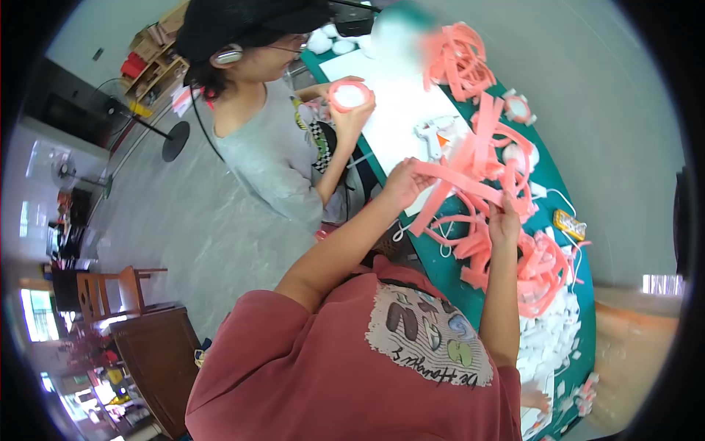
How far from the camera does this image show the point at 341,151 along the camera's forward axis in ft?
1.585

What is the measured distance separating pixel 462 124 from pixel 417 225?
1.114ft

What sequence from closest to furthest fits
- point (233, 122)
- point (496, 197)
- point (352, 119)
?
point (233, 122) → point (496, 197) → point (352, 119)

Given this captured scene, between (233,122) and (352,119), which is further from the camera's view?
(352,119)

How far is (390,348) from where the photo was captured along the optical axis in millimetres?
183

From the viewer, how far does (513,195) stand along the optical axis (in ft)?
1.413

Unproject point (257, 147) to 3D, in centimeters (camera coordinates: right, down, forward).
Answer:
(-14.5, -12.6, 33.3)

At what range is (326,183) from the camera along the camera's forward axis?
0.520 m

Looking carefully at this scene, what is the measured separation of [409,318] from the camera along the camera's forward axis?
0.222m

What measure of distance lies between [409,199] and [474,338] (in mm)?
267

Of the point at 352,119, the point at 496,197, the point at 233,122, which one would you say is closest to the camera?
the point at 233,122

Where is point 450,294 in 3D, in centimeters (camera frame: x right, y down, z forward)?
(26.8, 18.1, 51.9)

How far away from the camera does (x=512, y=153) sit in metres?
0.494

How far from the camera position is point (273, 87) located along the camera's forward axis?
39.3 cm

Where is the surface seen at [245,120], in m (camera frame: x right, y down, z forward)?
(-0.172, -0.176, 0.324)

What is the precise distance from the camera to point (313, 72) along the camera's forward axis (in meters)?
0.654

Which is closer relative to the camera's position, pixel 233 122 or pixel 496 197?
pixel 233 122

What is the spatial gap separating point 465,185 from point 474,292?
297 millimetres

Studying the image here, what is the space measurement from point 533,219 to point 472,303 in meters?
0.309

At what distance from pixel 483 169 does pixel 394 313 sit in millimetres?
435

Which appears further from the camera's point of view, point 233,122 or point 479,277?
point 479,277

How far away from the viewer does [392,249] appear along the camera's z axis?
1.230 meters

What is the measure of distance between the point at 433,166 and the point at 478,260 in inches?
10.28
